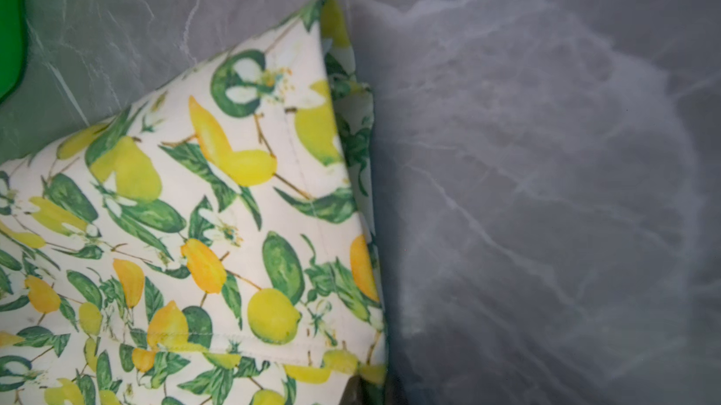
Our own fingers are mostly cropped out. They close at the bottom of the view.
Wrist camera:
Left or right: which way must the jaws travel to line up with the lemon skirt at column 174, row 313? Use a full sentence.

With the gripper as reference, the lemon skirt at column 174, row 313 sits to the left.

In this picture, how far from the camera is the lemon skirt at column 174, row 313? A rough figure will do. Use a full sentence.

The lemon skirt at column 174, row 313 sits 5 inches from the camera.

